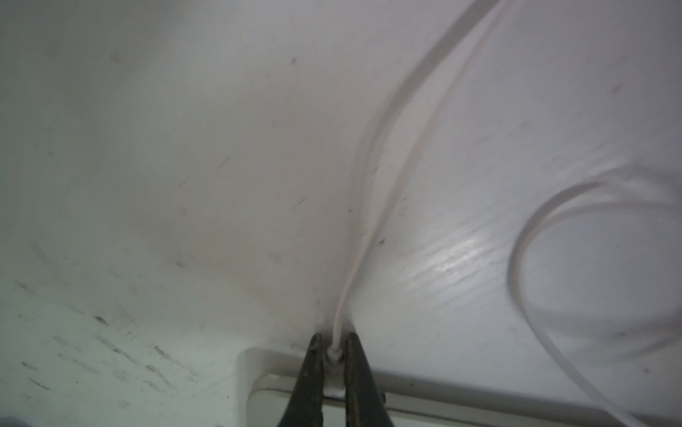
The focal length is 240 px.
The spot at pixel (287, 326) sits 9 cm from the camera.
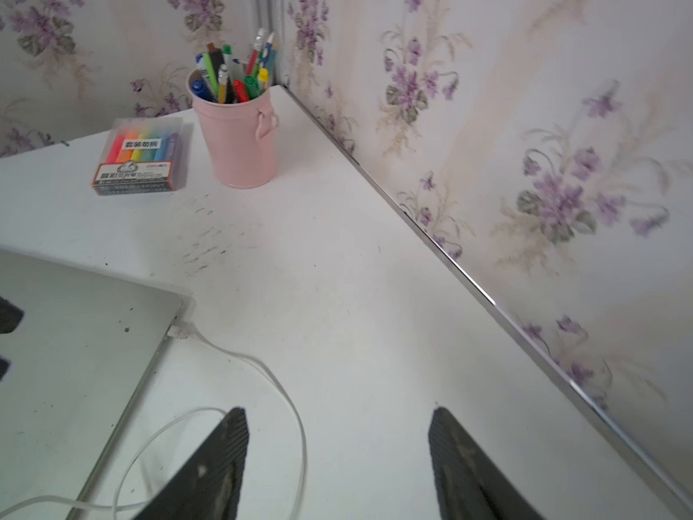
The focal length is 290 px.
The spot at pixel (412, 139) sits 41 cm from the camera.
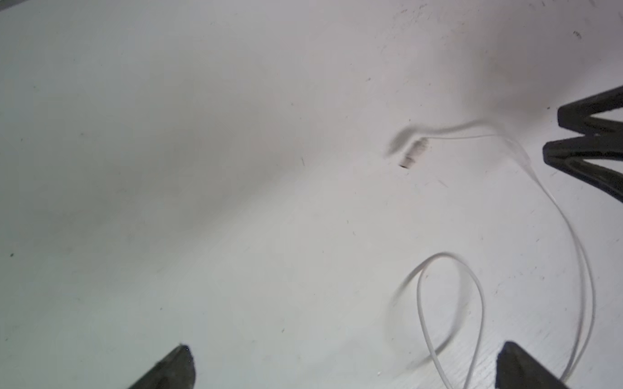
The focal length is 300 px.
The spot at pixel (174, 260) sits 21 cm from the camera.
